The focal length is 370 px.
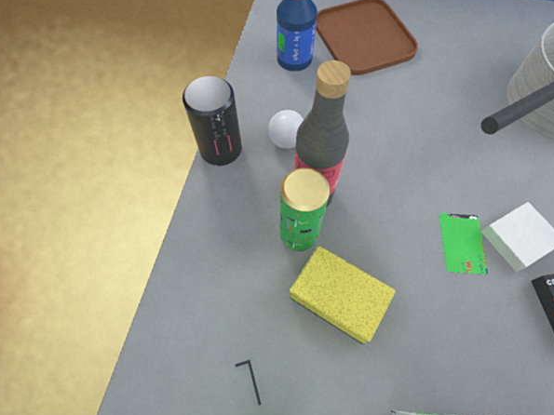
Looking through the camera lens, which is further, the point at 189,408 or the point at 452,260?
the point at 452,260

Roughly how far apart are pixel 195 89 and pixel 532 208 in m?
0.48

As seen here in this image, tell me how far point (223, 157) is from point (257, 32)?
300mm

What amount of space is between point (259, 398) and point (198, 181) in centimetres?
30.5

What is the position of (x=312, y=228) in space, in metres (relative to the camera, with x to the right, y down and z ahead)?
(0.042, 0.025, 0.436)

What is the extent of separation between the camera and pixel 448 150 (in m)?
0.58

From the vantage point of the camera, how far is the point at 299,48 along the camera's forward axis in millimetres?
609

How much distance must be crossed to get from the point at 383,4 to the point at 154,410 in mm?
773

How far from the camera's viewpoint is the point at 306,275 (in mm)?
452

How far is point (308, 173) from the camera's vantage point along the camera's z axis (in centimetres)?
40.3

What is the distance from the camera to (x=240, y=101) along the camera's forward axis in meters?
0.62

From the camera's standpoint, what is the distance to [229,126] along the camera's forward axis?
493mm

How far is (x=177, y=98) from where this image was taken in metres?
1.68

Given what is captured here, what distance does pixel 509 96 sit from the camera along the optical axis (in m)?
0.61

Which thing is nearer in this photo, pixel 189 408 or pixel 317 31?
pixel 189 408

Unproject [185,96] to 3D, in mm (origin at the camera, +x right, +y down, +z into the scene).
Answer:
(-115, -140, 468)

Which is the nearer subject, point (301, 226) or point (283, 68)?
point (301, 226)
